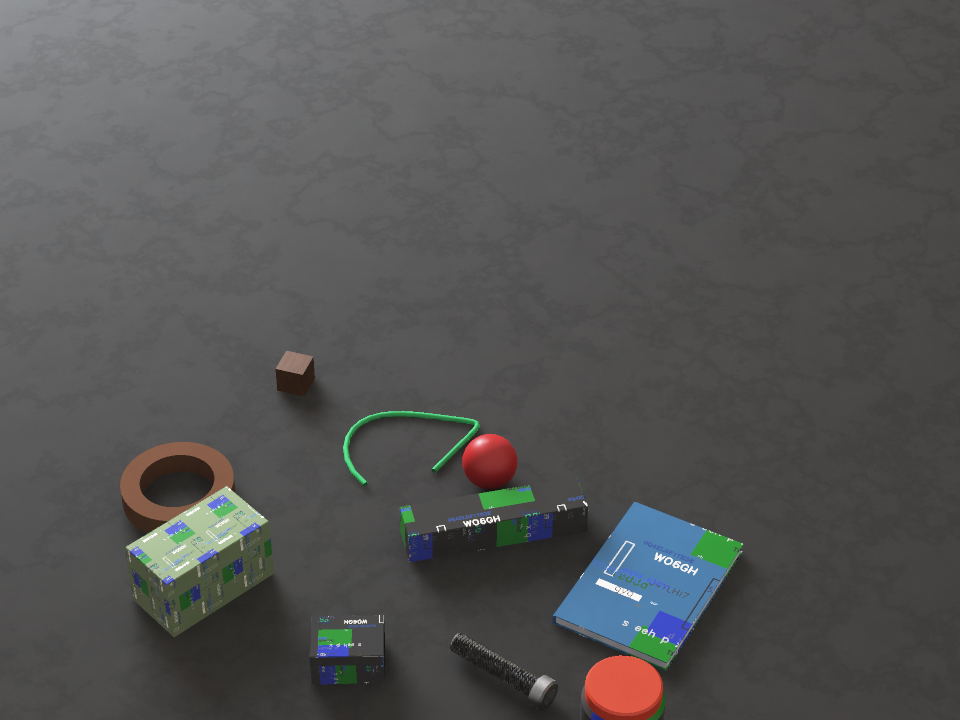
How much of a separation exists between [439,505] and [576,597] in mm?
169

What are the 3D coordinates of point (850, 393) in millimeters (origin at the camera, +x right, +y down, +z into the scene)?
(403, 36, 2231)

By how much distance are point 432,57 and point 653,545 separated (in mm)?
937

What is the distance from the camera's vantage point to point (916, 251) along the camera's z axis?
2420 mm

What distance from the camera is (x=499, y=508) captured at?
80.55 inches

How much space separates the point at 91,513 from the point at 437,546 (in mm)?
359

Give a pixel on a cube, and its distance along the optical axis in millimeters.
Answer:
(295, 373), 2207 millimeters

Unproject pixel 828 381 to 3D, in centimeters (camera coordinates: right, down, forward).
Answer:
(38.1, 2.4, 224.6)

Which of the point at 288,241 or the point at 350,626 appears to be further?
the point at 288,241

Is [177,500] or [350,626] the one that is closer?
[350,626]

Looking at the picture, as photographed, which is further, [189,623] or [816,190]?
[816,190]

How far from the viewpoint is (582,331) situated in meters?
2.309

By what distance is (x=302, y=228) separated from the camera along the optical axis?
8.041 feet

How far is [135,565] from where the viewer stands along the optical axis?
6.411 feet

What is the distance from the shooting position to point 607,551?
2036mm

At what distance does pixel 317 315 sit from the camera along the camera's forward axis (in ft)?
7.641

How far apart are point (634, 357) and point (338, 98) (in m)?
0.621

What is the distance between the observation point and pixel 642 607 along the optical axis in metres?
1.980
